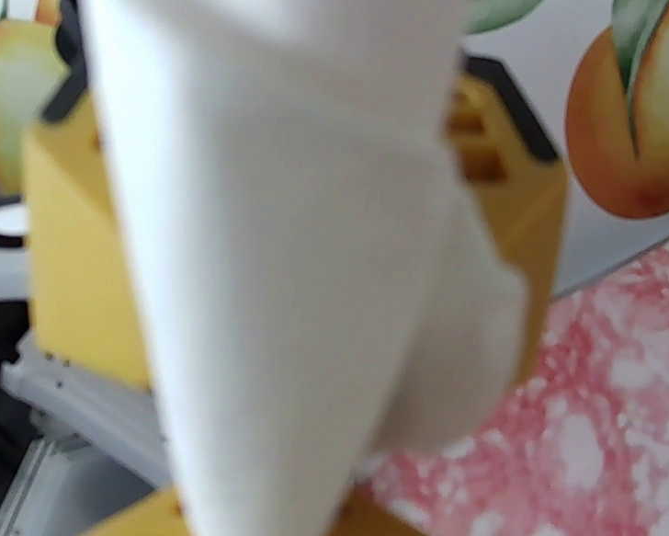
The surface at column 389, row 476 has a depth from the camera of 58.1 centimeters.
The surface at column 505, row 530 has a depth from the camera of 46.7 centimeters.
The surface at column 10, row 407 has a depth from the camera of 302.5 centimeters.
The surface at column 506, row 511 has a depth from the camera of 48.1 centimeters.
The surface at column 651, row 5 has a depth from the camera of 56.5 centimeters.
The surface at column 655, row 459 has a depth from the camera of 43.9 centimeters.
